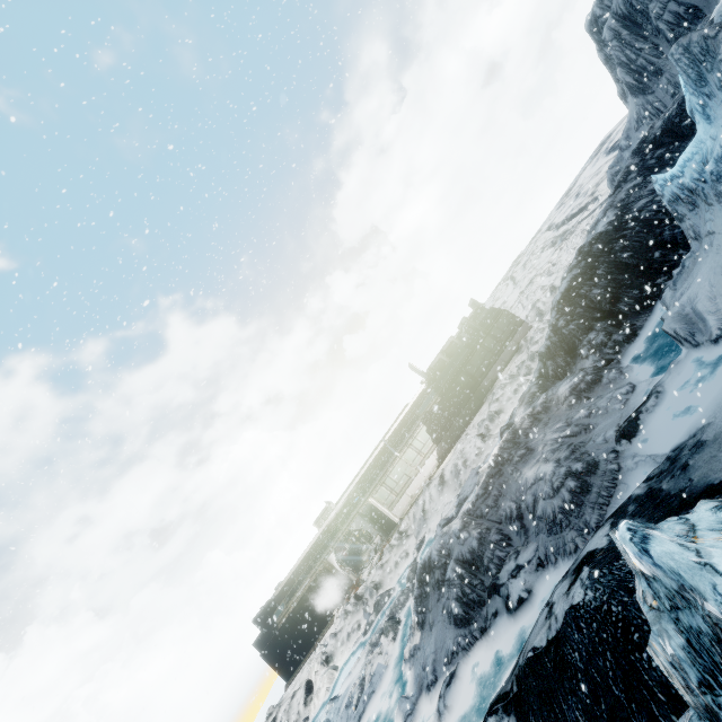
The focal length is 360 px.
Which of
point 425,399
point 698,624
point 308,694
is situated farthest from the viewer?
point 425,399

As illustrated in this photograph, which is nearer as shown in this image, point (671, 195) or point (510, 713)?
point (510, 713)

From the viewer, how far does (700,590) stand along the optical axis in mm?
1522

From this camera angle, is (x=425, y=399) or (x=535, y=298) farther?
(x=535, y=298)

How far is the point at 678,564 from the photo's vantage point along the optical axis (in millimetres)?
1589

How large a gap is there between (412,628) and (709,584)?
14217 millimetres

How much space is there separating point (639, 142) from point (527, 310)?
16.4 meters

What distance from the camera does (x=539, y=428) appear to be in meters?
13.1

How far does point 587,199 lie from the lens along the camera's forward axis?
40.8 meters

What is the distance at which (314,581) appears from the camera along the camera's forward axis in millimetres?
27328

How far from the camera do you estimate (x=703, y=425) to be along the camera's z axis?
7.14 metres

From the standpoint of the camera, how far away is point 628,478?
824 cm

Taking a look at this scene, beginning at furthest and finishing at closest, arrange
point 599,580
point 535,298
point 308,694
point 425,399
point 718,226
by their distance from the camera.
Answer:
point 535,298 > point 425,399 > point 308,694 > point 718,226 > point 599,580

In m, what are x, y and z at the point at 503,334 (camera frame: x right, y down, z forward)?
(11.22, -2.08, 28.38)

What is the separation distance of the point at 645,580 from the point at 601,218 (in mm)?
22927

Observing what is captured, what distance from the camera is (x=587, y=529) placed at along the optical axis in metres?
8.22

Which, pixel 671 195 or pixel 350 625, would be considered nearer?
pixel 671 195

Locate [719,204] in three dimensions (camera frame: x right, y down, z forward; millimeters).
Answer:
(8860, -3865, 8930)

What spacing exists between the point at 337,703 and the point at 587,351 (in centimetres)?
1902

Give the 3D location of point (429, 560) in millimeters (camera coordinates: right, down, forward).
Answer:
(2458, 7170, 13000)

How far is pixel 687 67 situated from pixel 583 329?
876 centimetres

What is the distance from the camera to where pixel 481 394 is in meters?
27.9

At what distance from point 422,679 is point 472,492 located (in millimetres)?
9489
